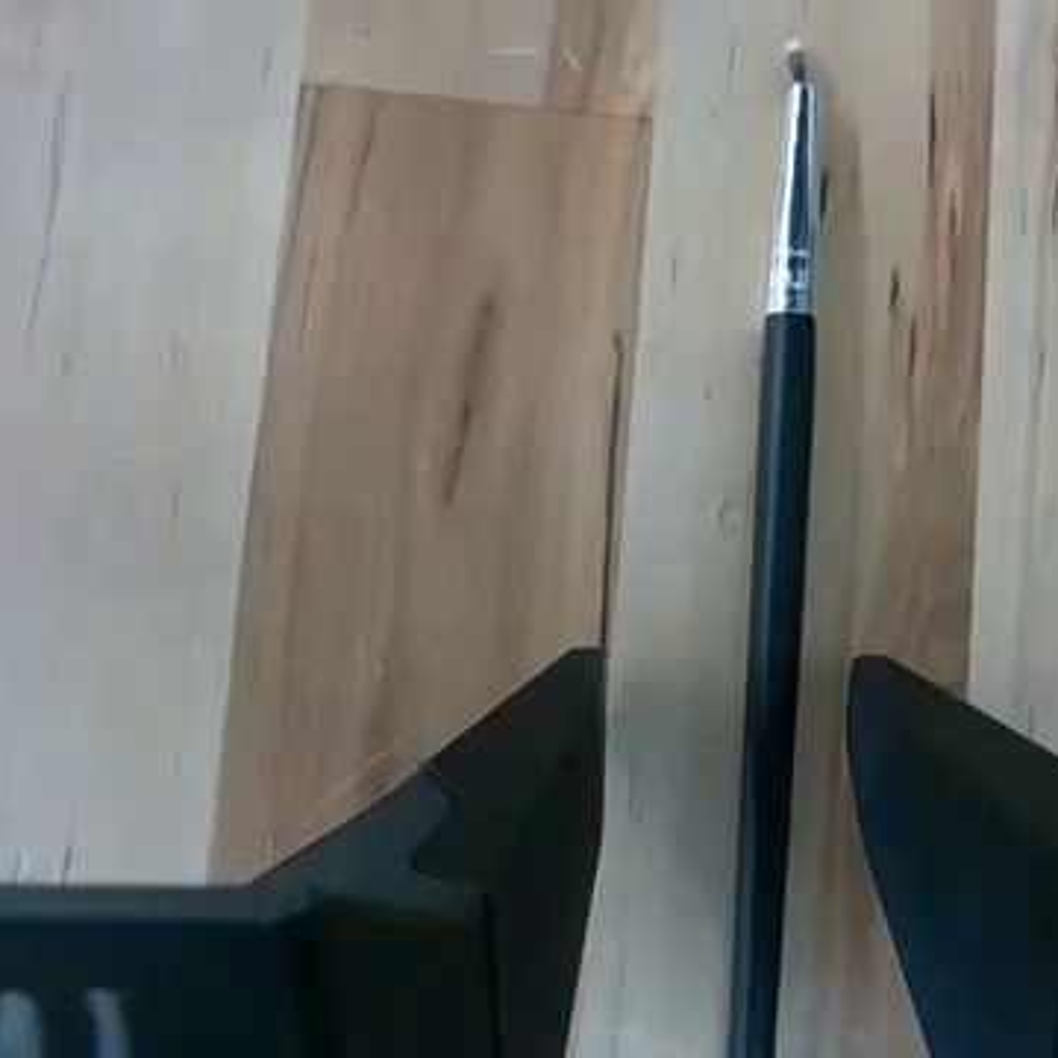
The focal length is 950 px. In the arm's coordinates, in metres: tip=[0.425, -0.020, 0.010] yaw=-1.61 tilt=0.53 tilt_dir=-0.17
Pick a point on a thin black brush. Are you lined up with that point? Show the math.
Thin black brush: at (768, 559)
Spot straight below the gripper: (746, 701)
Gap right in the picture ≈ 0.002 m
Gap up in the picture ≈ 0.016 m
Picture right, in the arm's axes = (cos(yaw), sin(yaw)) = (cos(-1.61), sin(-1.61)) = (-0.039, -0.999)
Picture up, in the arm's axes = (-sin(yaw), cos(yaw)) = (0.999, -0.039)
Move = gap right * picture right + gap up * picture up = 0.002 * (-0.039, -0.999) + 0.016 * (0.999, -0.039) = (0.016, -0.003) m
New position = tip + move = (0.425, -0.020) + (0.016, -0.003) = (0.441, -0.023) m
Length of the move = sqrt(0.016^2 + (-0.003)^2) = 0.016 m
Lined up (within 0.02 m)? 0.016 < 0.02, so yes
